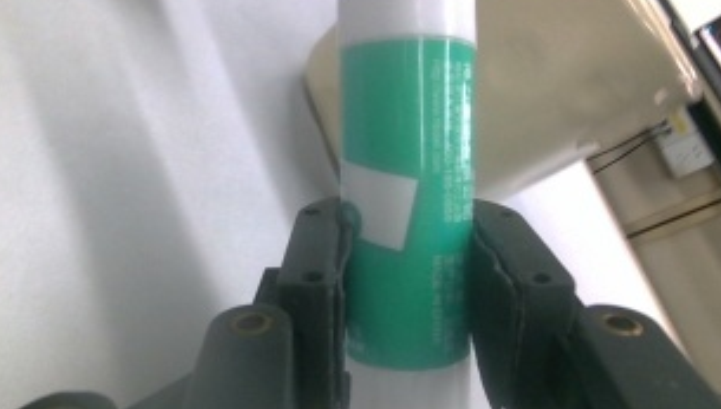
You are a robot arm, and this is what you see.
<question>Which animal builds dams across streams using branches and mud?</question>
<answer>The beaver</answer>
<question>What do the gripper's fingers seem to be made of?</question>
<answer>They seem to be made of hard, dark plastic.</answer>
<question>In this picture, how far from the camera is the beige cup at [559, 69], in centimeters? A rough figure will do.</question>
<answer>13 centimeters</answer>
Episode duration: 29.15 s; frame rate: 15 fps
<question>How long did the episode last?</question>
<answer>29.15 seconds</answer>
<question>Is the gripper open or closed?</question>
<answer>Closed around a tube</answer>
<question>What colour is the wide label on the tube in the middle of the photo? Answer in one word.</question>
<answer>Green</answer>
